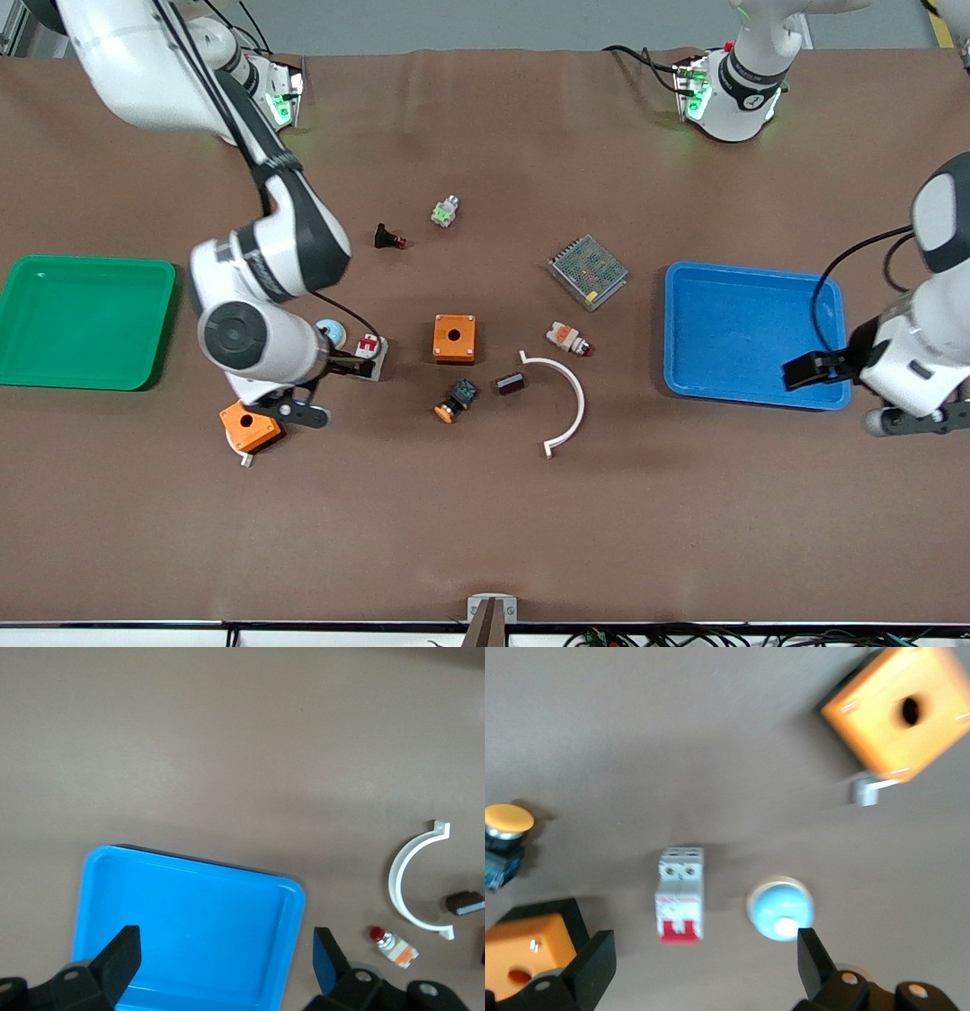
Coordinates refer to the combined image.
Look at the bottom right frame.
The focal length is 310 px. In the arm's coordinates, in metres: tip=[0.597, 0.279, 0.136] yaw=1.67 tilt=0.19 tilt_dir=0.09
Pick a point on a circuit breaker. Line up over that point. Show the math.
Circuit breaker: pixel (680, 894)
Where the gripper would land: (714, 838)
Error right in the image ≈ -0.026 m
Error up in the image ≈ -0.026 m
Image right, in the arm's axes = (cos(yaw), sin(yaw)) = (cos(1.67), sin(1.67)) = (-0.099, 0.995)
Image up, in the arm's axes = (-sin(yaw), cos(yaw)) = (-0.995, -0.099)
Move = error right * image right + error up * image up = -0.026 * (-0.099, 0.995) + (-0.026) * (-0.995, -0.099) = (0.028, -0.023) m
New position = tip + move = (0.597, 0.279) + (0.028, -0.023) = (0.625, 0.256) m
Length of the move = sqrt(0.028^2 + (-0.023)^2) = 0.036 m
Lined up before moving (within 0.02 m)? 0.036 >= 0.02, so no
